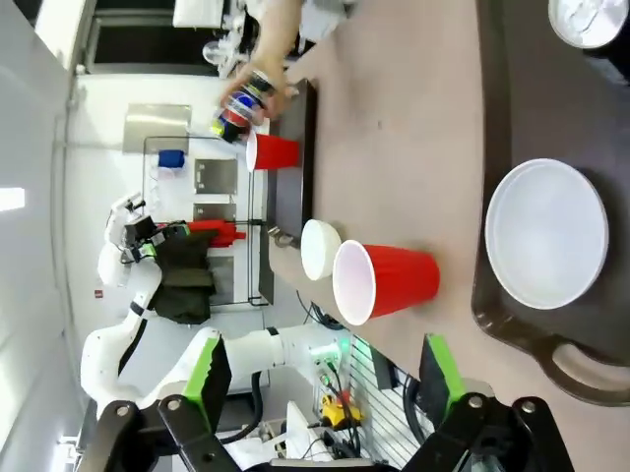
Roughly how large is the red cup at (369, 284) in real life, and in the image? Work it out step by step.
Actual size ~ 12.8 cm
Opposite edges: (333, 279), (434, 295)
Apparent size = sqrt((434 - 333)**2 + (295 - 279)**2) = 102 px
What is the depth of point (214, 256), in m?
4.16
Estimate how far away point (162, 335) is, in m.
3.88
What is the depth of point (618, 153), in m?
0.20
